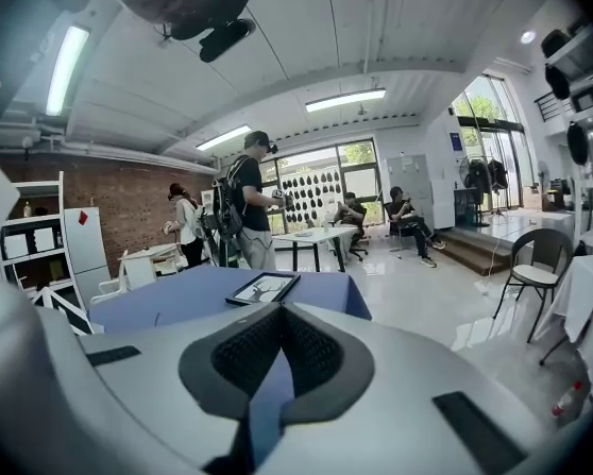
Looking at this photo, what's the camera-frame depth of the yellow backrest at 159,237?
I don't see any yellow backrest in this image.

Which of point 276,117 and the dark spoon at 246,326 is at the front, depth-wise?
There isn't a dark spoon in this view.

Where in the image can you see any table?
189,289

